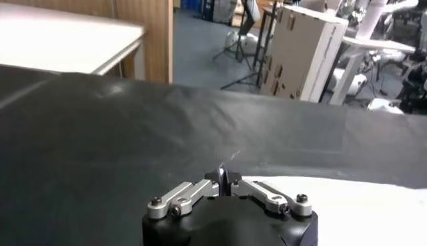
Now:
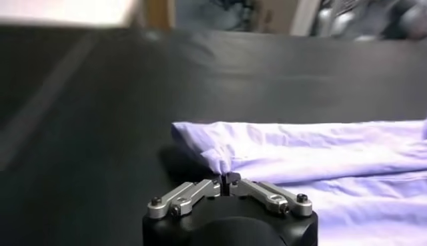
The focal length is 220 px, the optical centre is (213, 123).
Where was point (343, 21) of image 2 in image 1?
[356, 81]
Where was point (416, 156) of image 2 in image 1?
out of view
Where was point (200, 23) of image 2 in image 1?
[211, 72]
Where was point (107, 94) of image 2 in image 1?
out of view
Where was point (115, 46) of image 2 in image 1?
[56, 98]
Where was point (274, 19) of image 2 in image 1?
[285, 75]
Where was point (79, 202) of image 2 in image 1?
out of view
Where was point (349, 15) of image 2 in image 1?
[363, 77]
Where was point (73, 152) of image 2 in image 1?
out of view
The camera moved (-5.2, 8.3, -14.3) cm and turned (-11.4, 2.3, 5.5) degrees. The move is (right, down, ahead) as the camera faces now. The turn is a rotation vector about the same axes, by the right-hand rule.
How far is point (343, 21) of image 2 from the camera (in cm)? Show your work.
Match in image 1: (356, 81)
Lens distortion: small
With the camera's turn undone = (356, 81) rotated by (11.4, -2.3, -5.5) degrees = (346, 21)
Parallax in x = 346 - 343 = 3 px, too small to triangulate
Depth: about 257.9 cm
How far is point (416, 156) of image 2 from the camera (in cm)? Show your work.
Match in image 1: out of view, so can't triangulate
Depth: about 28.5 cm
